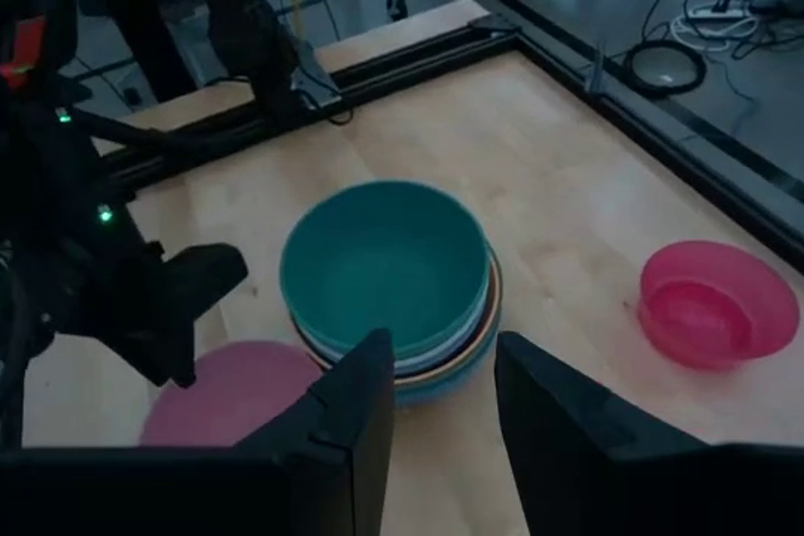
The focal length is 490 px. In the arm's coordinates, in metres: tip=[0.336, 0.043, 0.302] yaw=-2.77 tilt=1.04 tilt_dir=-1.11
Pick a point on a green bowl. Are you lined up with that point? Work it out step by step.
Green bowl: at (383, 268)
Going straight down, the gripper lands: below the picture
Offset right in the picture ~ -0.048 m
Offset up in the picture ~ 0.190 m
Picture right, in the arm's axes = (cos(yaw), sin(yaw)) = (cos(-2.77), sin(-2.77)) = (-0.932, -0.363)
Picture up, in the arm's axes = (-sin(yaw), cos(yaw)) = (0.363, -0.932)
Move = offset right * picture right + offset up * picture up = -0.048 * (-0.932, -0.363) + 0.190 * (0.363, -0.932) = (0.114, -0.160) m
New position = tip + move = (0.336, 0.043) + (0.114, -0.160) = (0.450, -0.117) m
Distance to move = sqrt(0.114**2 + (-0.160)**2) = 0.196 m
Lined up (within 0.02 m)? 0.196 >= 0.02, so no
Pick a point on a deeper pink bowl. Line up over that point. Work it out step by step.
Deeper pink bowl: at (718, 311)
Going straight down, the gripper lands: below the picture
Offset right in the picture ~ 0.243 m
Offset up in the picture ~ 0.192 m
Picture right, in the arm's axes = (cos(yaw), sin(yaw)) = (cos(-2.77), sin(-2.77)) = (-0.932, -0.363)
Picture up, in the arm's axes = (-sin(yaw), cos(yaw)) = (0.363, -0.932)
Move = offset right * picture right + offset up * picture up = 0.243 * (-0.932, -0.363) + 0.192 * (0.363, -0.932) = (-0.157, -0.267) m
New position = tip + move = (0.336, 0.043) + (-0.157, -0.267) = (0.179, -0.224) m
Distance to move = sqrt((-0.157)**2 + (-0.267)**2) = 0.310 m
Lined up before moving (within 0.02 m)? 0.310 >= 0.02, so no
